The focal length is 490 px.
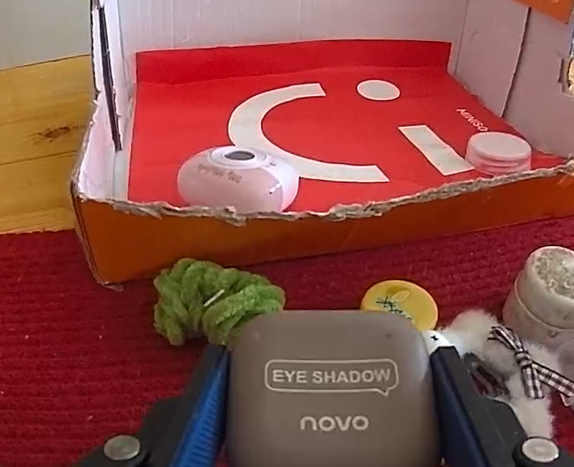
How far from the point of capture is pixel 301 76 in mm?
356

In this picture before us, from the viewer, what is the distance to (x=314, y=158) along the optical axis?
268 mm

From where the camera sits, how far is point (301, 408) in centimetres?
9.9

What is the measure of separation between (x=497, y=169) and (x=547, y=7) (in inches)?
4.85

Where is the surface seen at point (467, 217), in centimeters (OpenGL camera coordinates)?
(8.0, 0.7, -20.4)

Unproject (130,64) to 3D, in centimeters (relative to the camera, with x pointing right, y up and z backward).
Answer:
(-11.6, 12.2, -32.4)

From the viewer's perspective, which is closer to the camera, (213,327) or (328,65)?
(213,327)

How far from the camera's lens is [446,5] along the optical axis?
34.8cm

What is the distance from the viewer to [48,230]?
21.8cm

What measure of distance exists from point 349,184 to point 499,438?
0.588ft

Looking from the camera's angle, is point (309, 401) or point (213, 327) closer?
point (309, 401)

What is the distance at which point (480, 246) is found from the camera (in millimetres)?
217

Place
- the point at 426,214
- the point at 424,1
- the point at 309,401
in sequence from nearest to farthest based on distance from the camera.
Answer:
the point at 309,401 → the point at 426,214 → the point at 424,1

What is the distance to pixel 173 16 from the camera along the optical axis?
31.5 cm

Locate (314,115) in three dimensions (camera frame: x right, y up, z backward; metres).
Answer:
(0.017, 0.078, -0.314)

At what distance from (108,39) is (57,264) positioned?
0.13 meters

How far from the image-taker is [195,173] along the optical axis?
20.3 centimetres

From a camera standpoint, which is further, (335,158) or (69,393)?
(335,158)

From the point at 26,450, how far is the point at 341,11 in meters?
0.34

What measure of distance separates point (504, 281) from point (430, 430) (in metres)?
0.12

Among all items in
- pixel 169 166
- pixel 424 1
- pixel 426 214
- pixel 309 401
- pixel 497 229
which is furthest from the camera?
pixel 424 1

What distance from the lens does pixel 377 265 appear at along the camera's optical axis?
20.7cm

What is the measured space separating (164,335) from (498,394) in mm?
115
